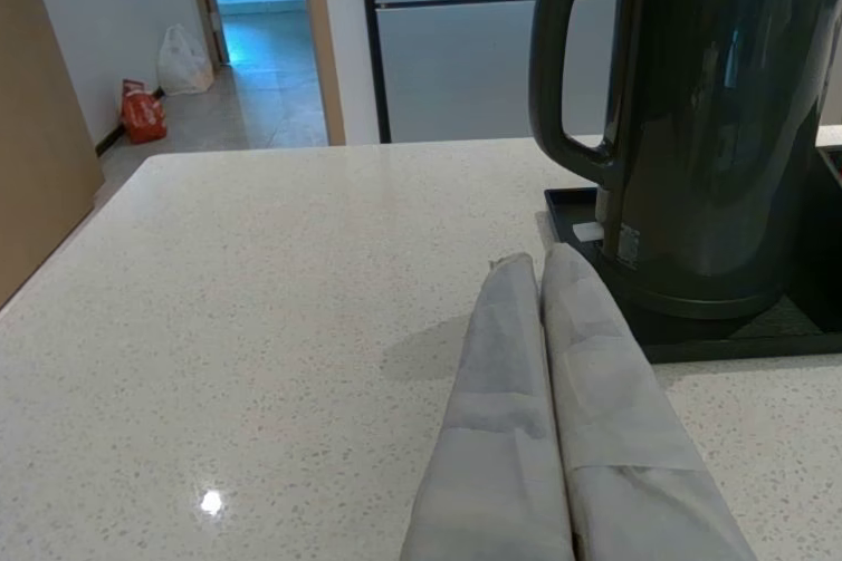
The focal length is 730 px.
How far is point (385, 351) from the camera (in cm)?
49.4
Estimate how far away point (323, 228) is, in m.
0.650
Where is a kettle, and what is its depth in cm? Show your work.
Position in the image: (716, 108)
Endpoints: (529, 64), (816, 127)
Apparent size = √((816 - 529)² + (127 - 64)²) = 294 px
Actual size ≈ 18.4 cm
Distance from the camera = focal length · actual size / apparent size = 730 · 18.4 / 294 = 45.7 cm
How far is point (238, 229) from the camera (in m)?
0.656
